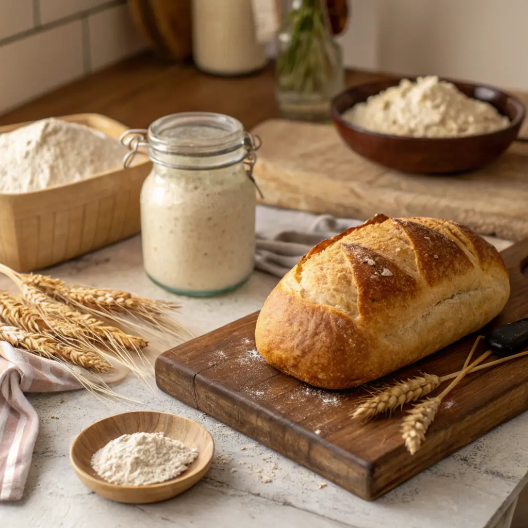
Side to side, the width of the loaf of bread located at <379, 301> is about 11 centimeters.
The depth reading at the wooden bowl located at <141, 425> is 95 centimeters.
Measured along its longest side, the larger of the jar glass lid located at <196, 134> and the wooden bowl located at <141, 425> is the wooden bowl.
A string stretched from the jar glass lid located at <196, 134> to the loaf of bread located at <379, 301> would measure 26 centimeters.
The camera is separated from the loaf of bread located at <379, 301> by 97 centimeters.
